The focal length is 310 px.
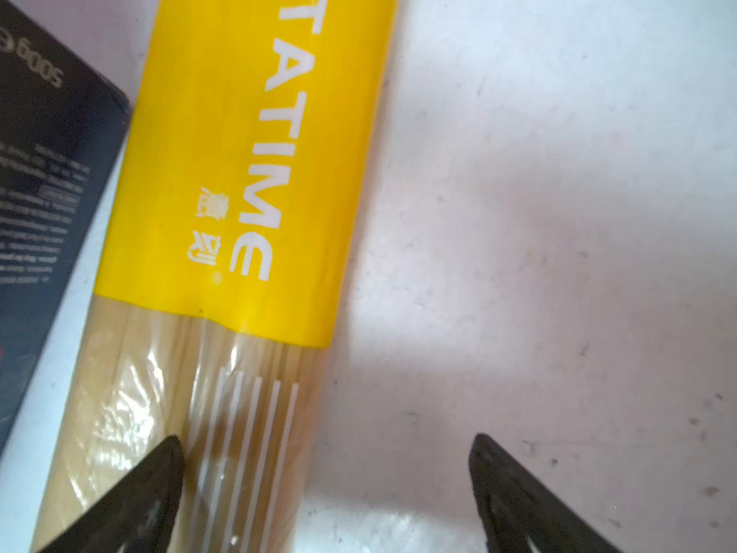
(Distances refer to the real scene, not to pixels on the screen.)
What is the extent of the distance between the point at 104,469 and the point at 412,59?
0.539 feet

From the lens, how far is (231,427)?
0.085 meters

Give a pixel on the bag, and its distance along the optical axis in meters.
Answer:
(242, 167), 0.089 meters

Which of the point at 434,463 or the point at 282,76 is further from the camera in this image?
the point at 434,463

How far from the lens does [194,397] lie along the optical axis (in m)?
0.086

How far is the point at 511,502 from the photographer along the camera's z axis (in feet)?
0.264

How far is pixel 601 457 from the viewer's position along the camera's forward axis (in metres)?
0.115

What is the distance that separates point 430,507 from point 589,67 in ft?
0.499

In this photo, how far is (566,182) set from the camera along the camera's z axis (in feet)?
0.385

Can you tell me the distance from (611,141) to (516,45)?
4.5 centimetres

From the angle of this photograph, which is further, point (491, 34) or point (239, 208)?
point (491, 34)

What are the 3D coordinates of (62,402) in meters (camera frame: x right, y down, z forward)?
(-0.120, 0.046, 0.104)

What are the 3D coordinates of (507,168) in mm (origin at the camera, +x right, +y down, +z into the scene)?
(47, -35, 117)

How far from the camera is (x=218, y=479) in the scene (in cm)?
8.4

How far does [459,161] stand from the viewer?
11.6 cm

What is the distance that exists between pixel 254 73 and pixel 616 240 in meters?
0.128

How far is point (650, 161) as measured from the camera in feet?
0.391
